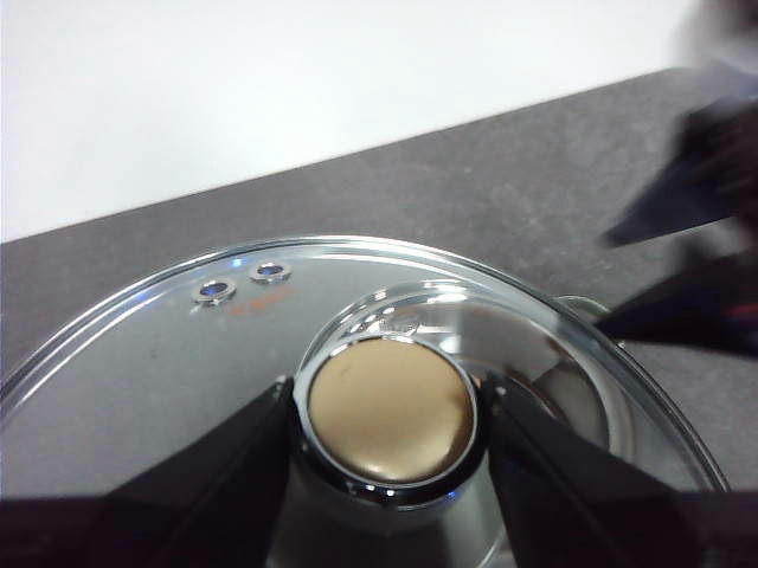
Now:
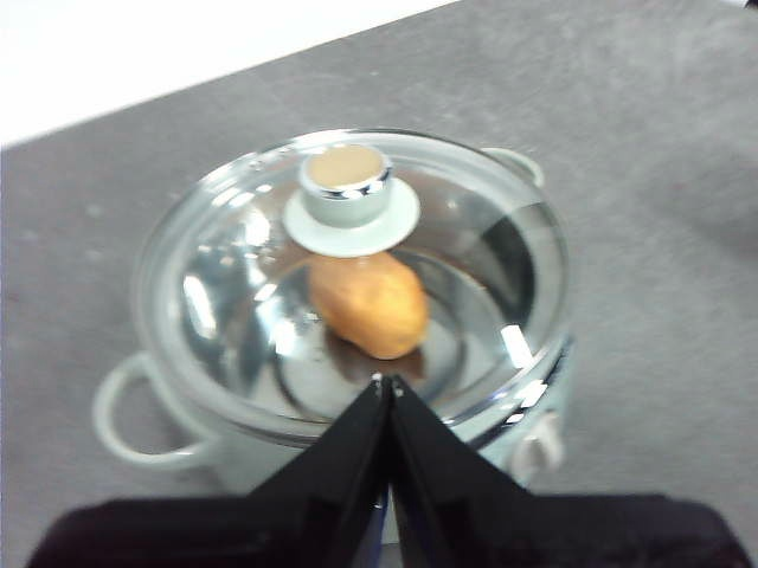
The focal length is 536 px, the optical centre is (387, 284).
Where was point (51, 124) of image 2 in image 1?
[187, 190]
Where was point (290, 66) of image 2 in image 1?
[393, 155]
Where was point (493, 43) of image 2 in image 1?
[578, 150]
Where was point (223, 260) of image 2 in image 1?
hidden
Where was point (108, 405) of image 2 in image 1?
hidden
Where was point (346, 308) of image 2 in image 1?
hidden
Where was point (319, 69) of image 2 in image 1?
[418, 160]
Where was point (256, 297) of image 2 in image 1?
hidden
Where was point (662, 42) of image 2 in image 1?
hidden
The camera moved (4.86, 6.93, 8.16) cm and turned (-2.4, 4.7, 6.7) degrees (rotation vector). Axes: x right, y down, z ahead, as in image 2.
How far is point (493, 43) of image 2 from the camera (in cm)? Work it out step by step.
Match in image 1: (578, 150)
Lens distortion: small
Without the rotation = (578, 150) rotated by (2.4, -4.7, -6.7) degrees = (514, 111)
Shift in y = 111 − 43 = 68 px
Pixels from centre = 111 − 284 = -173 px
Depth = (focal length × move down − pixels from centre × move ahead) ÷ shift = (536 × 6.93 − (-173) × 8.16) ÷ 68 = (3714.48 − (-1411.68)) ÷ 68 = 5126.16 ÷ 68 = 75.4 cm
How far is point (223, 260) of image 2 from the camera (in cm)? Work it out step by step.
Match in image 1: hidden, so can't triangulate
Estimated depth ≈ 35.1 cm
